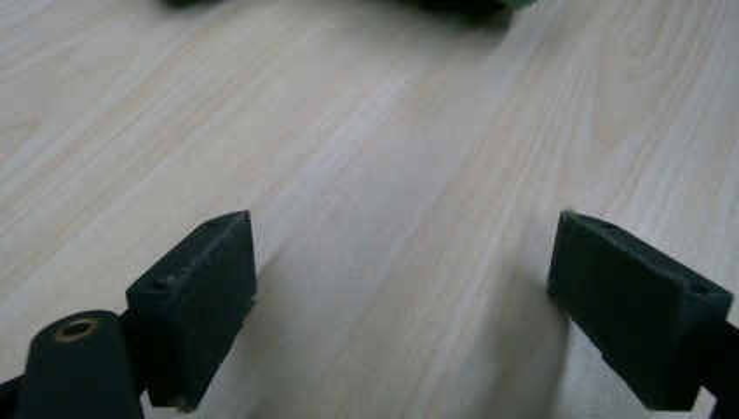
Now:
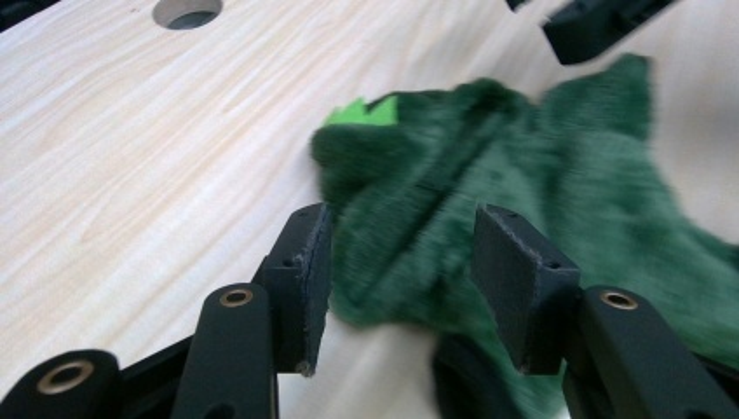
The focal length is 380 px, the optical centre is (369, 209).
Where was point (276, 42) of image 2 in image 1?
out of view
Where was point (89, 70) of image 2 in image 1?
out of view
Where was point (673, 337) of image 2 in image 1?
on the gripper
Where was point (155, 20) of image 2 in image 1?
out of view
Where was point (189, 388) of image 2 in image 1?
on the gripper
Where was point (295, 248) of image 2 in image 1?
on the gripper
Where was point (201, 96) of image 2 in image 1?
out of view
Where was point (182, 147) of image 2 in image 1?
out of view
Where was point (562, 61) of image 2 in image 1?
moved
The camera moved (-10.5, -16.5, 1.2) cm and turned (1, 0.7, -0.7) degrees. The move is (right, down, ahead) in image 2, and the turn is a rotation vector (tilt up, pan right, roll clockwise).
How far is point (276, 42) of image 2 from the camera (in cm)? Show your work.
Same point in image 1: out of view, so can't triangulate
Depth ~ 25.8 cm
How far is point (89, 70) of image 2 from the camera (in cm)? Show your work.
Same point in image 1: out of view, so can't triangulate
Depth ~ 24.3 cm
